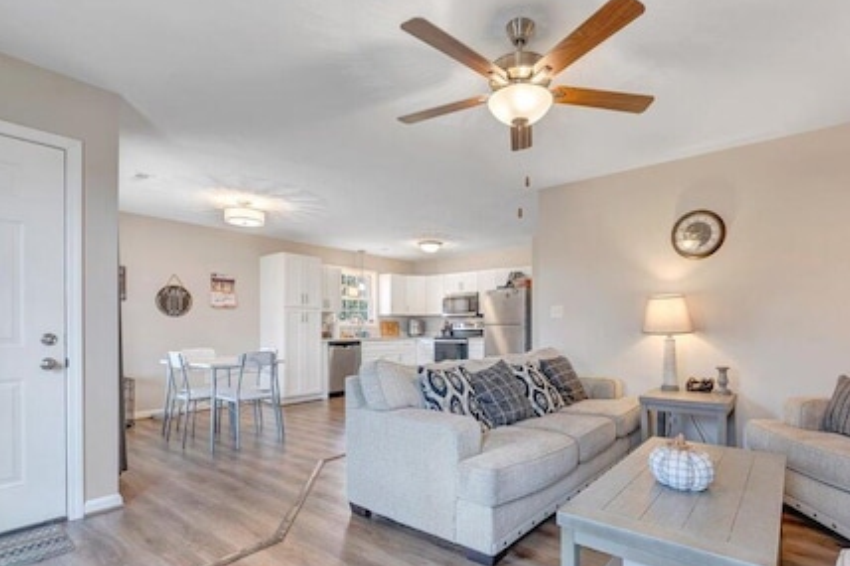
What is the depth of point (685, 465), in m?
1.71
